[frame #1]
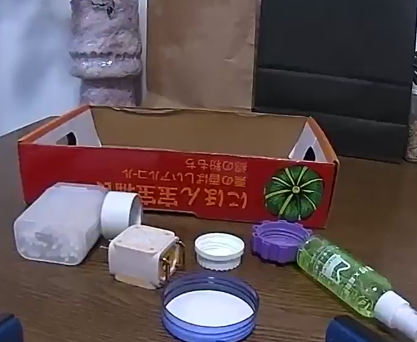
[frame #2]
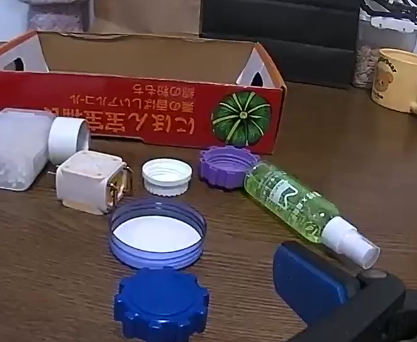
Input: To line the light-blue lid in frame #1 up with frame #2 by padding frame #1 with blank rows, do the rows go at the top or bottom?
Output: bottom
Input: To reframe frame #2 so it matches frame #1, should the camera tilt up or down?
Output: up
